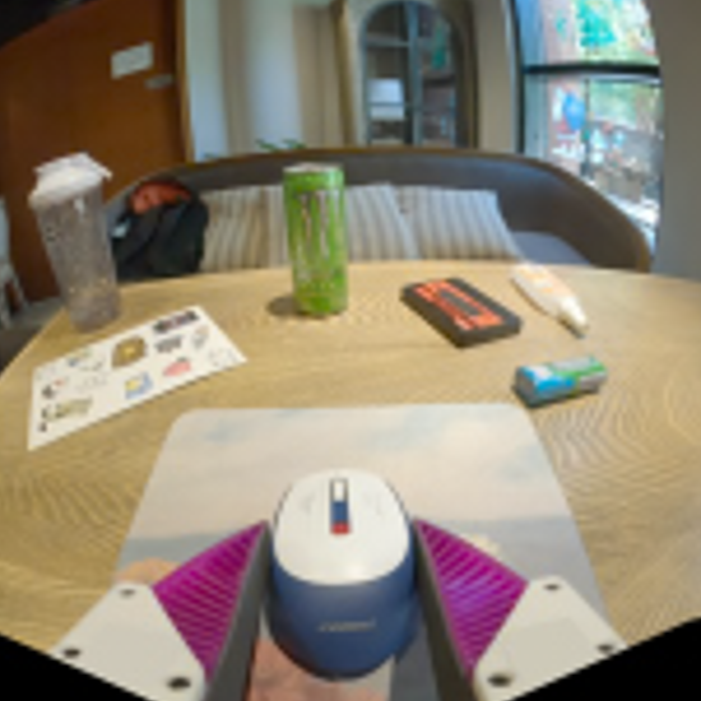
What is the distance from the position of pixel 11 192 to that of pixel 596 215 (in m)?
3.761

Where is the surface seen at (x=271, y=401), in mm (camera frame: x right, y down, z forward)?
(-61, 39, 308)

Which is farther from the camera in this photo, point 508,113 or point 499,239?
point 508,113

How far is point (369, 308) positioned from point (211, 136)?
261.3cm

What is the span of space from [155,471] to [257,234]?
105.8 centimetres

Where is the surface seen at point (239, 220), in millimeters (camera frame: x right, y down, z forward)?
(-362, -433, 1261)

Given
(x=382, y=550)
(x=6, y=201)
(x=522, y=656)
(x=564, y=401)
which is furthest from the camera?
(x=6, y=201)

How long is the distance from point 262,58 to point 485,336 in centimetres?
268.1

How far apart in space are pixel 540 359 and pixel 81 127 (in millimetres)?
3258

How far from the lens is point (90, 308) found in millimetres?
415

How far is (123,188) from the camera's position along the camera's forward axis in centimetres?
248.5

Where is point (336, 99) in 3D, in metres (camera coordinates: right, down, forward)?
(-0.074, -1.725, 2.403)

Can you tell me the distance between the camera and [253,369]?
1.139ft

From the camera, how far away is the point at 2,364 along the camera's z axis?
0.572 m

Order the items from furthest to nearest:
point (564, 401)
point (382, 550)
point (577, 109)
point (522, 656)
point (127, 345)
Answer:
point (577, 109), point (127, 345), point (564, 401), point (382, 550), point (522, 656)

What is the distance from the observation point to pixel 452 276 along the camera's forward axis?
1.716ft

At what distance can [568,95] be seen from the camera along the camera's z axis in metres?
1.603

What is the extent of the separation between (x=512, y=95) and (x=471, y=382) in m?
2.349

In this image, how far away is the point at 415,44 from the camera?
2.024m

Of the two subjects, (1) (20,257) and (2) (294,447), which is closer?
(2) (294,447)

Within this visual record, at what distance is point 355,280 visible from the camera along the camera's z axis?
507 millimetres

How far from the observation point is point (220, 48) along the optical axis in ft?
6.860

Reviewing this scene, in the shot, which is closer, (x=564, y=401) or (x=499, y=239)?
(x=564, y=401)
